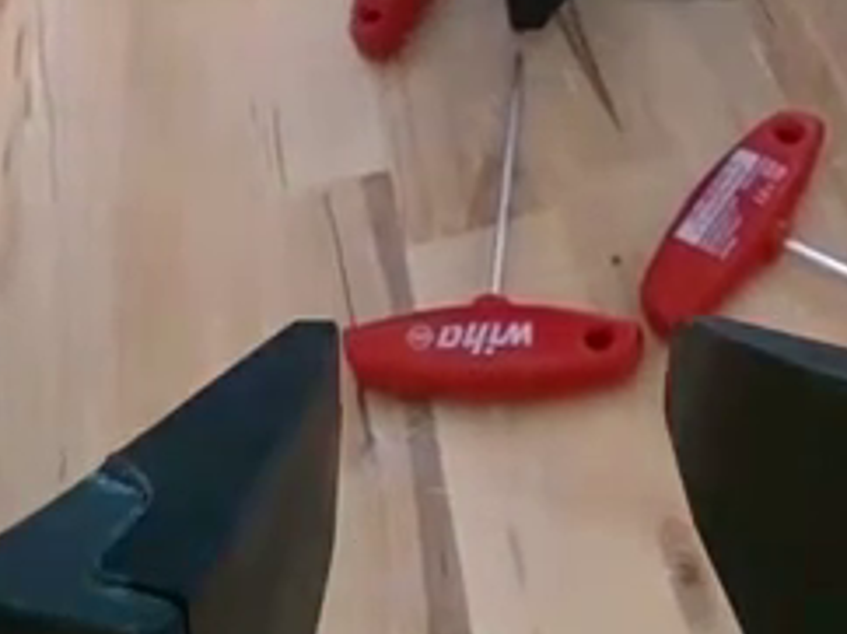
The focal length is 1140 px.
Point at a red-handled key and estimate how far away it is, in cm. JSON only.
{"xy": [729, 232], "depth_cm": 29.5}
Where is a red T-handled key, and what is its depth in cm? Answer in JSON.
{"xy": [488, 352], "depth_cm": 28.8}
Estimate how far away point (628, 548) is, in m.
0.263
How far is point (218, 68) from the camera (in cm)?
40.2
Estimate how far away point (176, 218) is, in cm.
36.1
